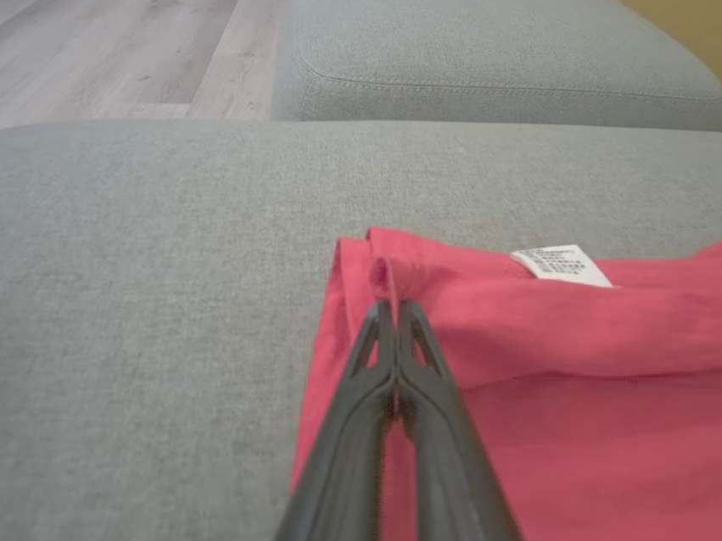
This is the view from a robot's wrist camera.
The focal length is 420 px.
Estimate the distance that separates the point at 664,142 and the point at 653,84.
(A) 0.240 metres
(B) 0.485 metres
A

What's the depth of the point at 229,63 in this frame?
(A) 2.640 metres
(B) 5.660 metres
(C) 1.231 metres
C

Please determine how far apart the point at 341,2 and the point at 229,63 are.
(A) 0.444 metres
(B) 0.234 metres
(C) 0.843 metres
C

How far off is the point at 21,393 from the point at 157,324?
(A) 0.045 metres
(B) 0.026 metres
(C) 0.015 metres
A

Need depth of the point at 653,84 from the camera.
(A) 0.440 metres
(B) 0.645 metres
A

Let me know the depth of the point at 21,393.
(A) 0.137 metres
(B) 0.315 metres
(C) 0.208 metres
A

